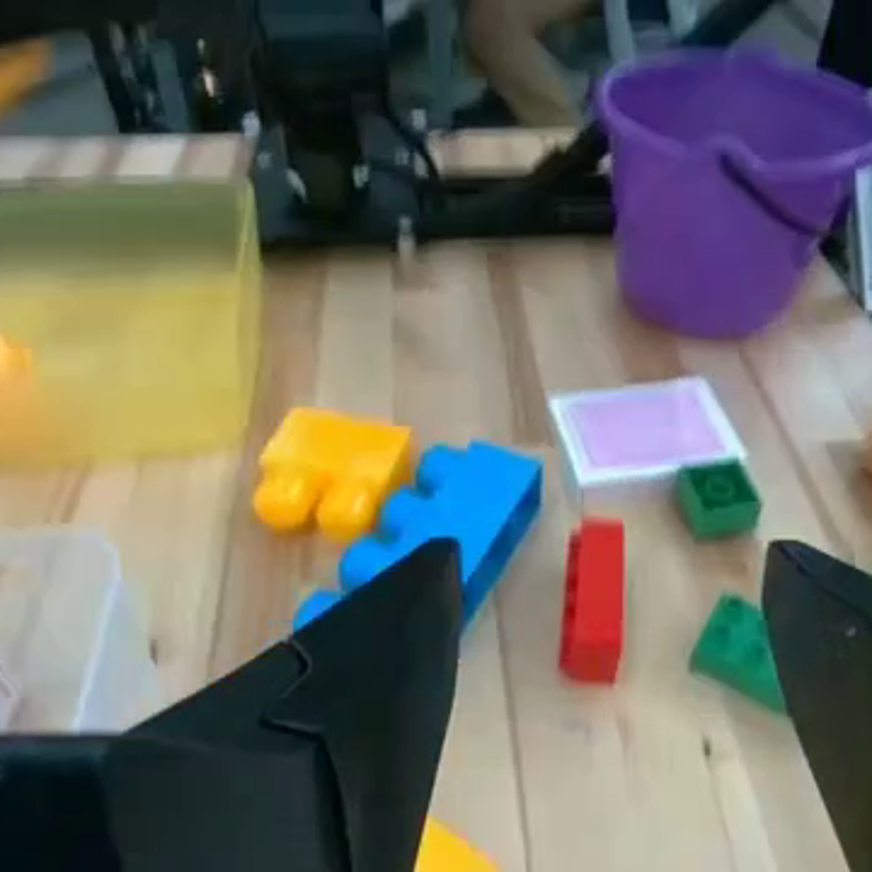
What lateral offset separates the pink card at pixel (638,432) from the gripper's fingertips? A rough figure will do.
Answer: 4 centimeters to the right, more or less.
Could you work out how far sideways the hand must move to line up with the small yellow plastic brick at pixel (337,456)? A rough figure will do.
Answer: Something like 11 centimeters to the left.
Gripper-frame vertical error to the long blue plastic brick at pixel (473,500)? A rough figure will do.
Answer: It's 9 centimeters down in the gripper's frame.
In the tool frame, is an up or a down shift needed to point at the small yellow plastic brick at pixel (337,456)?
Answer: Go down.
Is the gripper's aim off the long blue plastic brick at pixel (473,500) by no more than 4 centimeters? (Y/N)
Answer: N.
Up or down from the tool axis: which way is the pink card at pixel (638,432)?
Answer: Move down.
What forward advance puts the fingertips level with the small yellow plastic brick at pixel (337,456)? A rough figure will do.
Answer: Looks like 26 centimeters.
